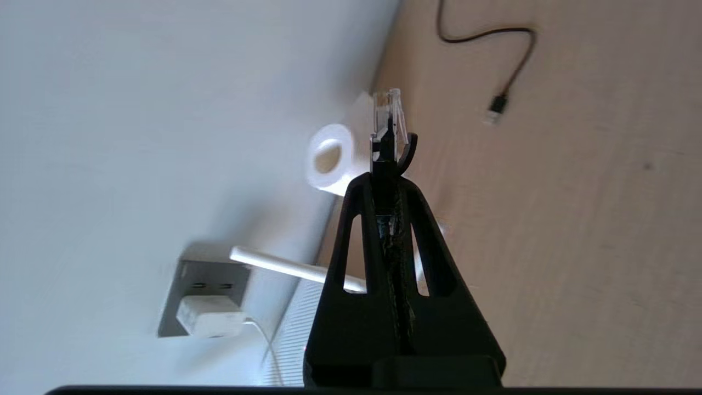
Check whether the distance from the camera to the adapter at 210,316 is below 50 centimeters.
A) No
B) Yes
B)
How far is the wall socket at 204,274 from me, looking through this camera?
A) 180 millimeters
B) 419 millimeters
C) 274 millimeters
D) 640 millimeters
B)
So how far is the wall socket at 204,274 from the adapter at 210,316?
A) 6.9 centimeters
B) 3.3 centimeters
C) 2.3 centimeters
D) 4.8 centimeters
D)
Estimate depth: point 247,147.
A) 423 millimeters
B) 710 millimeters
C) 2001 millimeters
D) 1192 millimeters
A)
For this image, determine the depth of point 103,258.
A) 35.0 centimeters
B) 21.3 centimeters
A)
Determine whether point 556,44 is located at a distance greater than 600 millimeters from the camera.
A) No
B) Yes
A)
